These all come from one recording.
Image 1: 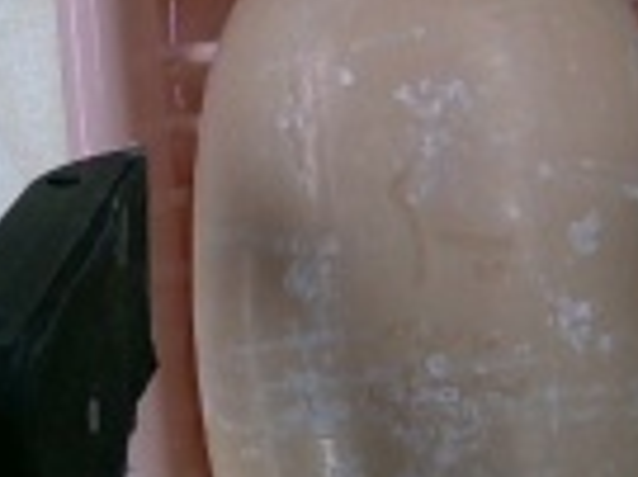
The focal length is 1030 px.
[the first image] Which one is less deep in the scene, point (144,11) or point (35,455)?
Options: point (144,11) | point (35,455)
point (35,455)
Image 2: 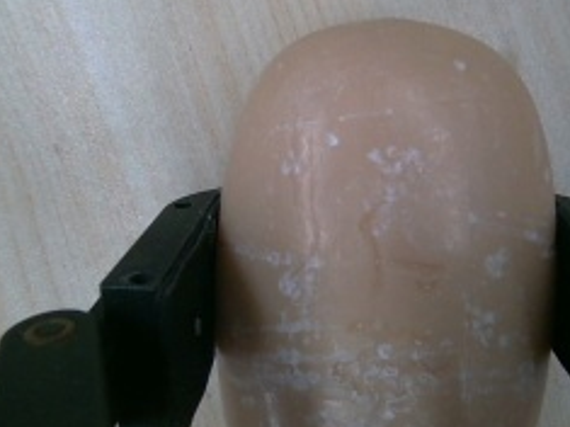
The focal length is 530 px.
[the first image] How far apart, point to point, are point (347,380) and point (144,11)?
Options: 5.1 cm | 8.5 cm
5.1 cm
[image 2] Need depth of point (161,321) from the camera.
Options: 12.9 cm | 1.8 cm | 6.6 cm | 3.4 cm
6.6 cm
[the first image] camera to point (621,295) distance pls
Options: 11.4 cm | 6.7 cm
11.4 cm
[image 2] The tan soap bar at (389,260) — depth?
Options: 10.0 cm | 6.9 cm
6.9 cm
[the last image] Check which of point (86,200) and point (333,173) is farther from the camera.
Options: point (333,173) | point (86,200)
point (86,200)
